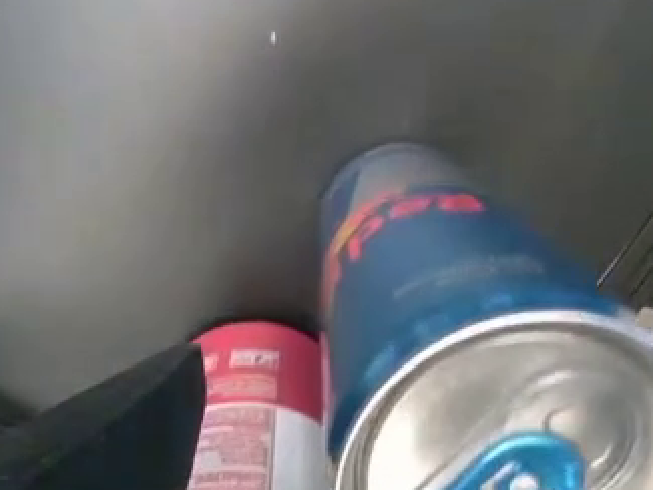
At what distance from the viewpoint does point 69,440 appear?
2.85 inches

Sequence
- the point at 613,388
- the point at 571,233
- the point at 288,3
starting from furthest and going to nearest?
the point at 571,233, the point at 288,3, the point at 613,388

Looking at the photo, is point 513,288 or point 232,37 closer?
point 513,288

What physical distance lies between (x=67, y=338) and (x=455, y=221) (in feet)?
0.511

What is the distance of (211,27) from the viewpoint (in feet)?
0.627

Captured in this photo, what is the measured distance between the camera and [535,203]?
0.681ft

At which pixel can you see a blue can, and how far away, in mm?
(473, 324), 76 mm

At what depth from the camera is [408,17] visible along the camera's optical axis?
19.1cm

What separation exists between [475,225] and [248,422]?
77mm

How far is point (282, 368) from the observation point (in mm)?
178

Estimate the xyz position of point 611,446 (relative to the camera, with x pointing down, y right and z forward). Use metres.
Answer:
(0.025, 0.035, 0.077)

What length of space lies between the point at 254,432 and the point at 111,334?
88 mm

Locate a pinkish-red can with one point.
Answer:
(246,446)

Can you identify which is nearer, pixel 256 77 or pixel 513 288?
pixel 513 288

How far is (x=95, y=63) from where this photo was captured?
0.193 meters

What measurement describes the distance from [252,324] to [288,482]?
0.246 ft

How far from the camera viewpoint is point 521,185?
206 mm

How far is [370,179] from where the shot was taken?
164mm

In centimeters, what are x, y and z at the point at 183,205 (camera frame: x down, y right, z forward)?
(-1.2, -4.4, 20.6)
